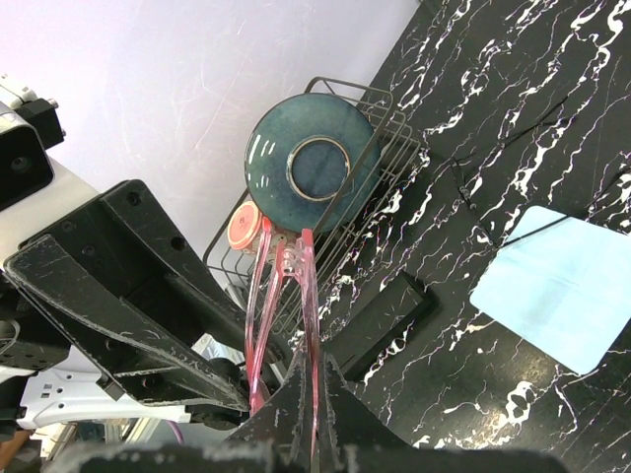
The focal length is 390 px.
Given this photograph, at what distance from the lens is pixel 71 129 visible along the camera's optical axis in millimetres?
505

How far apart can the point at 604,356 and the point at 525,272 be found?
0.086 m

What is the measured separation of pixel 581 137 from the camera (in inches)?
13.45

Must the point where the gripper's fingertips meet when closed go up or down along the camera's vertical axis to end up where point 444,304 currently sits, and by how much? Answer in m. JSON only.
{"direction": "down", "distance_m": 0.045}

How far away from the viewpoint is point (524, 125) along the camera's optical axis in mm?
384

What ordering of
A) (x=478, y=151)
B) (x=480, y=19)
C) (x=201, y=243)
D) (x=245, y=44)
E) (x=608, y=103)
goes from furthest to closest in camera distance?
1. (x=201, y=243)
2. (x=245, y=44)
3. (x=480, y=19)
4. (x=478, y=151)
5. (x=608, y=103)

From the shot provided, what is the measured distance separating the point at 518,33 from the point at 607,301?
11.94 inches

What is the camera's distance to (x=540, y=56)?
15.46 inches

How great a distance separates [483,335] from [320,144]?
0.864ft

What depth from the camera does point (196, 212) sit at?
24.16 inches

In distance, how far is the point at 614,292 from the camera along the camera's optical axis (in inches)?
11.53

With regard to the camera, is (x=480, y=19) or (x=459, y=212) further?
(x=480, y=19)

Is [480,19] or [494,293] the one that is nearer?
[494,293]

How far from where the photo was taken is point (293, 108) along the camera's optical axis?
437 millimetres

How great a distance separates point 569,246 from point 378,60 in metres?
0.412

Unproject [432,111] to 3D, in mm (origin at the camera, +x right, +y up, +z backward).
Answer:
(139, 159, -474)

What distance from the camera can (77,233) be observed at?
17.3 centimetres

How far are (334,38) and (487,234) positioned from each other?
0.377 m

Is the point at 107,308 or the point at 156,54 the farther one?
the point at 156,54

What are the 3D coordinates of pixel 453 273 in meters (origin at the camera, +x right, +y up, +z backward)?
(0.135, -0.033, -0.389)

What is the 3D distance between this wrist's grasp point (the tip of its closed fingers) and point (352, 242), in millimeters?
350

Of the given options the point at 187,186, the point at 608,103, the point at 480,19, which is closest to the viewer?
the point at 608,103

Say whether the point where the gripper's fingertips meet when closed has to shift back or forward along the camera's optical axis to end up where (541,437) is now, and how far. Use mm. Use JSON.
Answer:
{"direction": "back", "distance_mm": 119}

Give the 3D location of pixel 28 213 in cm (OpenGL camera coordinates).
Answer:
(-12.8, 1.2, -16.7)

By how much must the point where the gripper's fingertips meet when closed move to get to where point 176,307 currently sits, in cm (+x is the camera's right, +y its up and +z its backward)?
(-6.8, -1.4, -3.9)

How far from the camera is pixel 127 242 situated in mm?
184

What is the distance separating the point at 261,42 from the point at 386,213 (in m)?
0.297
